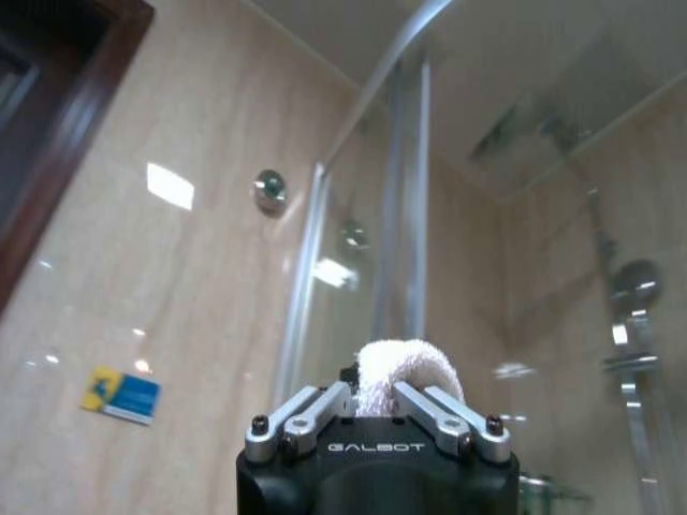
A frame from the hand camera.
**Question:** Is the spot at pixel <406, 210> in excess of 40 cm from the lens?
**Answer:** yes

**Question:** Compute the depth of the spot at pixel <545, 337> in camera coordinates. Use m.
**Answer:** approximately 1.133 m

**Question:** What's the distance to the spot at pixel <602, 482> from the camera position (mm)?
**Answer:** approximately 883 mm

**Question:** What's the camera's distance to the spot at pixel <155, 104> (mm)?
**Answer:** approximately 854 mm

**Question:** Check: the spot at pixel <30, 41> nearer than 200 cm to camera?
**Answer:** yes

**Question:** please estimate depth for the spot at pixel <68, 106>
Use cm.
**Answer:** approximately 74.8 cm

